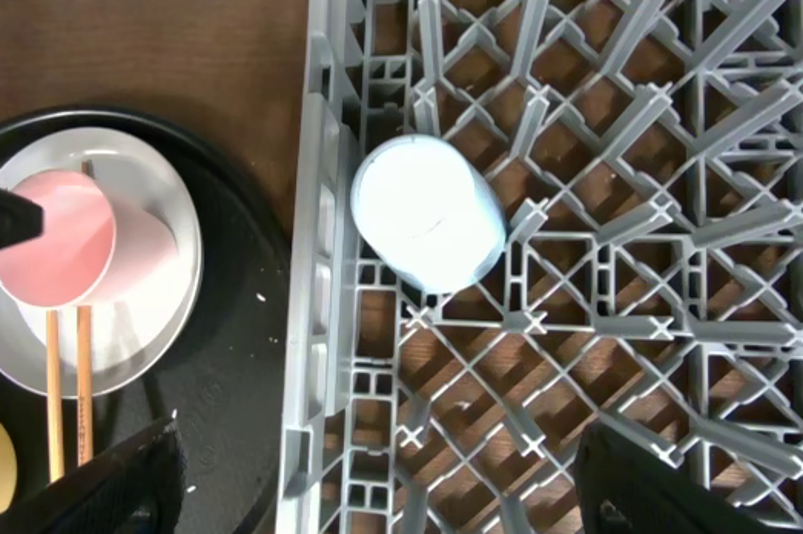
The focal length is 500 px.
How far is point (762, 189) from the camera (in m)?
0.275
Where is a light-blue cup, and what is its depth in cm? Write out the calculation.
Location: (426, 212)
Opposite edges: (381, 257), (474, 170)
Apparent size = √((474 - 381)² + (257 - 170)²) = 127 px
Actual size ≈ 5.7 cm
Depth = focal length · actual size / apparent size = 500 · 5.7 / 127 = 22.4 cm
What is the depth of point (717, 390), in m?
0.281
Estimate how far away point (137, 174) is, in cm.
35.6
